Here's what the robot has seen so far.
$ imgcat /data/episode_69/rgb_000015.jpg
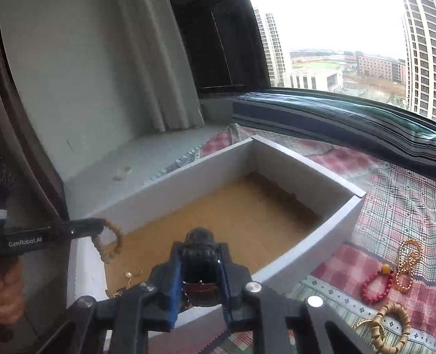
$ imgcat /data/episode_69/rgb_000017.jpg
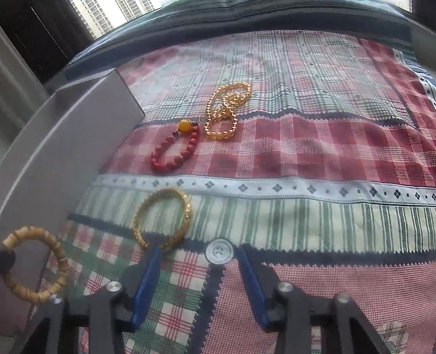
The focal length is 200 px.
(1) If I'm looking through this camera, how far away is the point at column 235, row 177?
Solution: ~19.7 cm
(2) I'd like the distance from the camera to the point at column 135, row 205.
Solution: ~20.9 cm
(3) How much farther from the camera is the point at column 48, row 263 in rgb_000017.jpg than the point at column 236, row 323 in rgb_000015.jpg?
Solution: 12.8 cm
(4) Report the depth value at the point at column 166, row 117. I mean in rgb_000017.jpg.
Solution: ~28.6 cm
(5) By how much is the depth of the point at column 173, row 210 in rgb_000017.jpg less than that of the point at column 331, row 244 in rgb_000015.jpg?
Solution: 6.9 cm
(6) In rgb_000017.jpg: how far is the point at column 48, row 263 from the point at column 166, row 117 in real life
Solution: ~27.6 cm
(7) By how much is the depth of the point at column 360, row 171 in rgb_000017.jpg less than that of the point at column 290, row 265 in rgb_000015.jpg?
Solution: 4.8 cm
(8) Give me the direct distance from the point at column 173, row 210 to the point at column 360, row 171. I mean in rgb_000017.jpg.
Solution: ~18.8 cm
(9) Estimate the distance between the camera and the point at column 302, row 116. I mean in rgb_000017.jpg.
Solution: ~21.8 cm
